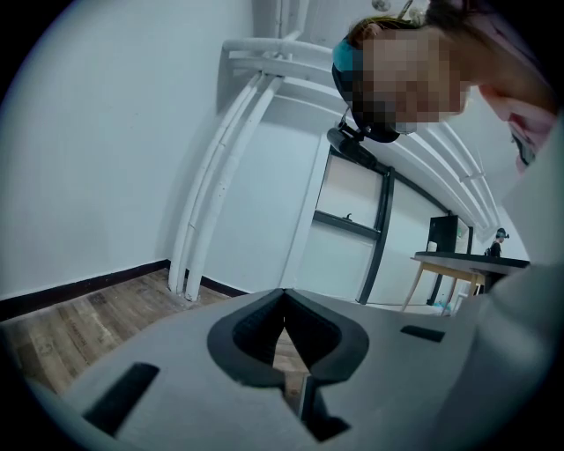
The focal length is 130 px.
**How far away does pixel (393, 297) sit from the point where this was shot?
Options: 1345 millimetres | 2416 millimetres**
1345 millimetres

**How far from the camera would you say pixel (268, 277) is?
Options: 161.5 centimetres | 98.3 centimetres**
98.3 centimetres

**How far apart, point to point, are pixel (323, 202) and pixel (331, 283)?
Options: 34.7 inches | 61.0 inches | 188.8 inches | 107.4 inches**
34.7 inches

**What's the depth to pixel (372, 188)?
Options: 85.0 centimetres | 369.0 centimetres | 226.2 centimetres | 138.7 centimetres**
138.7 centimetres

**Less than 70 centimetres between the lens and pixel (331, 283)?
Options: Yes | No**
No

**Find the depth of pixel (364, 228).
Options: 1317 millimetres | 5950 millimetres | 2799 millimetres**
1317 millimetres

